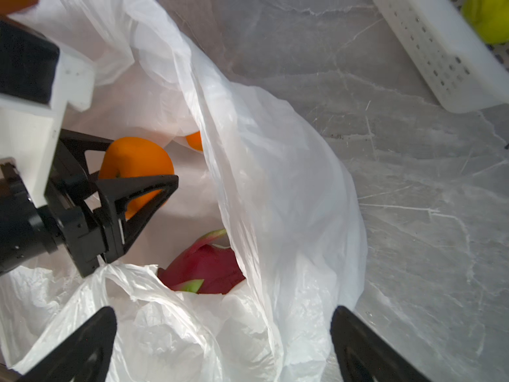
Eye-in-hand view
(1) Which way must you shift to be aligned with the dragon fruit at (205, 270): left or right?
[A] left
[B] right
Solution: [A] left
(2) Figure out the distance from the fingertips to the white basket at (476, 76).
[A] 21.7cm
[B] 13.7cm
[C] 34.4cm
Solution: [A] 21.7cm
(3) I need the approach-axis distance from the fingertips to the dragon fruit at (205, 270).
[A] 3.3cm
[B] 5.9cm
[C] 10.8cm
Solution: [C] 10.8cm
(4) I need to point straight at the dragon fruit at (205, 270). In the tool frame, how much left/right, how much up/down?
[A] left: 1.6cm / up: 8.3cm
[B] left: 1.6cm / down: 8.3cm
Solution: [B] left: 1.6cm / down: 8.3cm
